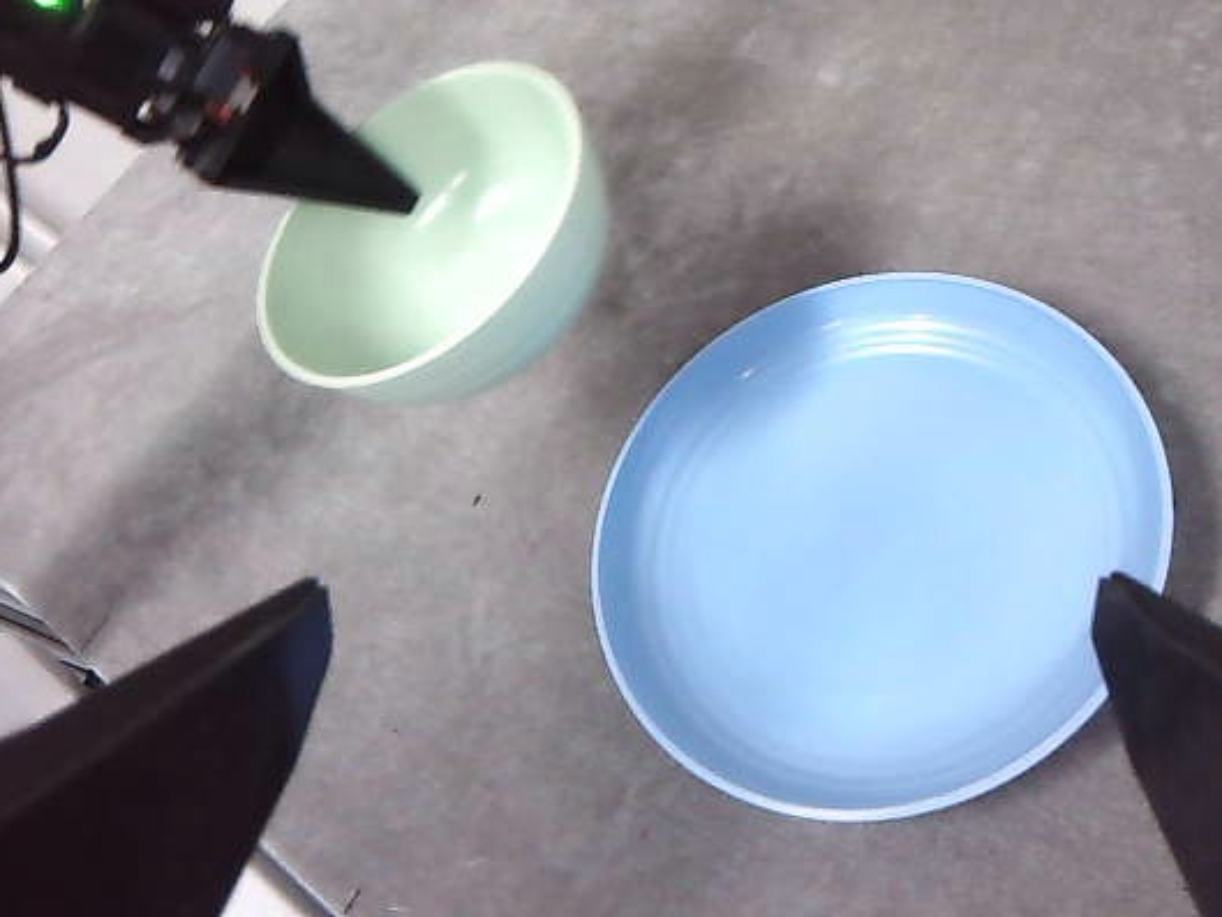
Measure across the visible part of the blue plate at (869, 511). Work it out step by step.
Real size ~ 19.5 cm
Opposite edges: (746, 798), (1009, 290)
Size in pixels = sqrt((1009 - 746)**2 + (798 - 290)**2) = 572 px
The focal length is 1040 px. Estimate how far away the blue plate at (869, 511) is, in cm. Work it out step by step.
Distance from the camera = focal length * real size / size in pixels = 1040 * 19.5 / 572 = 35.5 cm
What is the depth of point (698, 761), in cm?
32.7
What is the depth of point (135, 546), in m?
0.526
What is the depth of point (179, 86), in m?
0.357
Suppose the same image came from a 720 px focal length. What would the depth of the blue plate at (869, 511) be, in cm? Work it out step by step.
Distance from the camera = focal length * real size / size in pixels = 720 * 19.5 / 572 = 24.5 cm
